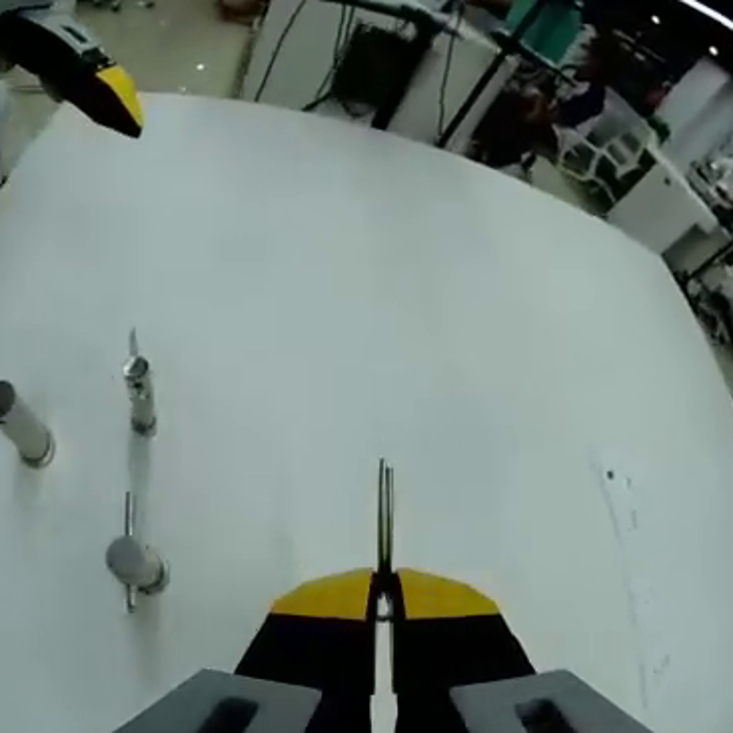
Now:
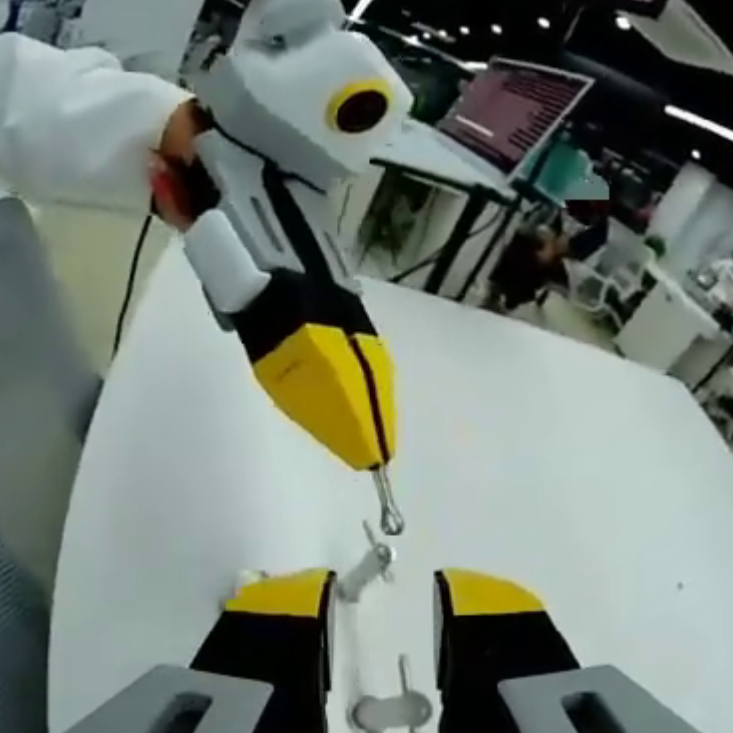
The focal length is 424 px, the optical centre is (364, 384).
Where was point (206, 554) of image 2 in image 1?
[17, 379]
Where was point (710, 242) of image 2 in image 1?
[718, 138]
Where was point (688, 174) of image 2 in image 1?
[702, 69]
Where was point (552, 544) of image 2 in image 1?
[435, 389]
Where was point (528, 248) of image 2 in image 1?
[514, 108]
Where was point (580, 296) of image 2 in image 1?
[568, 163]
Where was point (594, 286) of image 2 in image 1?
[584, 154]
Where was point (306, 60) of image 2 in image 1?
moved
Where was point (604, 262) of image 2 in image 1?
[597, 131]
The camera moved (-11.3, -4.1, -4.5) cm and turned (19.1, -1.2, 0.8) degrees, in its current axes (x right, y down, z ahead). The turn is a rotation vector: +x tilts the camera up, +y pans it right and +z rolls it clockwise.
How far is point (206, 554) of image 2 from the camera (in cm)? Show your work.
Match in image 1: (17, 379)
Lens distortion: too large to triangulate
Depth ≈ 23.7 cm
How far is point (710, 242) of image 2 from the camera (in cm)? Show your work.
Match in image 1: (718, 138)
Lens distortion: too large to triangulate
Depth ≈ 375.2 cm
